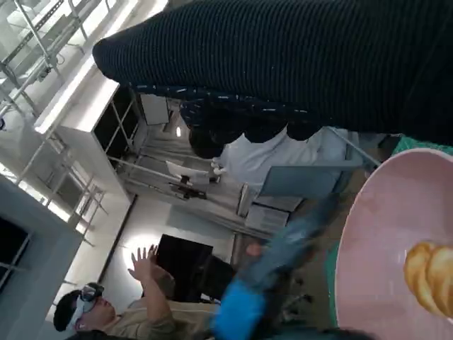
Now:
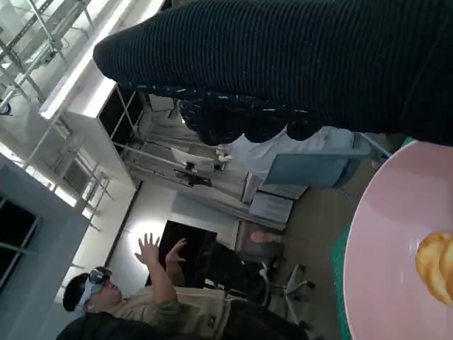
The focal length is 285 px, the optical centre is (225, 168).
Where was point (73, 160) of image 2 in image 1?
[67, 174]
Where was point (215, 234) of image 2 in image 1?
[211, 247]
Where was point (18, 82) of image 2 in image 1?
[12, 97]
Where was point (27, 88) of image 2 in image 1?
[22, 103]
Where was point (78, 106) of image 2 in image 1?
[73, 121]
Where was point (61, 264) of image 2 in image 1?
[52, 281]
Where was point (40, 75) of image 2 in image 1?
[35, 90]
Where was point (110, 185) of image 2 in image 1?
[104, 199]
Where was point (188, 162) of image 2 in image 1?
[183, 175]
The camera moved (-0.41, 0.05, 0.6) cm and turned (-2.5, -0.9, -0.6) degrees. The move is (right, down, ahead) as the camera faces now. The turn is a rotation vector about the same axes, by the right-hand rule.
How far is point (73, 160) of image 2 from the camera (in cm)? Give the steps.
Same point in image 1: (67, 174)
Lens distortion: small
Without the rotation = (67, 174) rotated by (2.5, 0.9, 0.6) degrees = (73, 160)
Disparity in x = 73 - 73 = 0 px, too small to triangulate
Depth by eye ~ 339.7 cm
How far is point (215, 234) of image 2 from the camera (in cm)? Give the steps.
Same point in image 1: (211, 247)
Lens distortion: small
Without the rotation = (211, 247) rotated by (2.5, 0.9, 0.6) degrees = (215, 234)
Disparity in x = 215 - 215 = 0 px, too small to triangulate
Depth by eye ~ 389.8 cm
